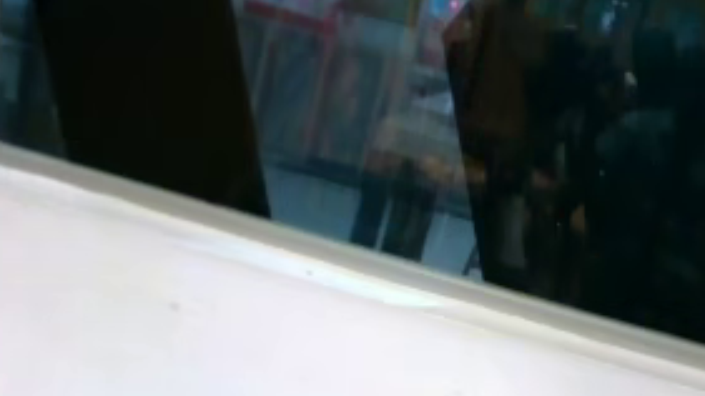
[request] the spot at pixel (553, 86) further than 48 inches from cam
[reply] Nope.
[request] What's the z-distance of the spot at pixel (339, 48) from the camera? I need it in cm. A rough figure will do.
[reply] 75 centimetres.
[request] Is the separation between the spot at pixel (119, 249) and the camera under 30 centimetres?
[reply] Nope.
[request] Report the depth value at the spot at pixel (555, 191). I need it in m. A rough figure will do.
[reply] 0.72 metres.
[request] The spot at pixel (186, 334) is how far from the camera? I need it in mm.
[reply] 797 millimetres.
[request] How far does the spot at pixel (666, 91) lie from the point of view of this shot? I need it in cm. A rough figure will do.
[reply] 68 centimetres.
